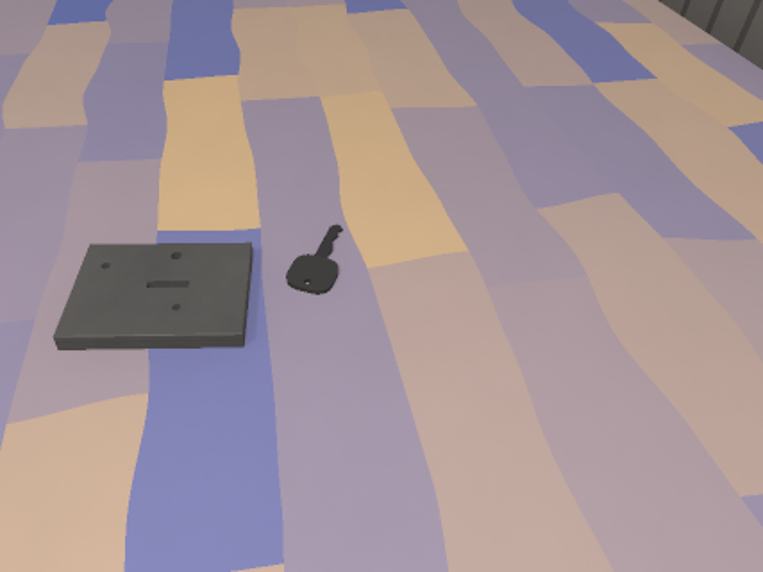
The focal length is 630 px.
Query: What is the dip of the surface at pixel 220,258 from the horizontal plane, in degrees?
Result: 0
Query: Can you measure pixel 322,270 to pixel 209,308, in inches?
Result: 3
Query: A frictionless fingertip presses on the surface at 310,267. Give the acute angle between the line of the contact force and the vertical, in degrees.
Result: 0
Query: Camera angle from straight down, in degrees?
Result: 45
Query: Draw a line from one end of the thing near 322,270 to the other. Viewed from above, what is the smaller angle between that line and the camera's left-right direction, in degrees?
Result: 74
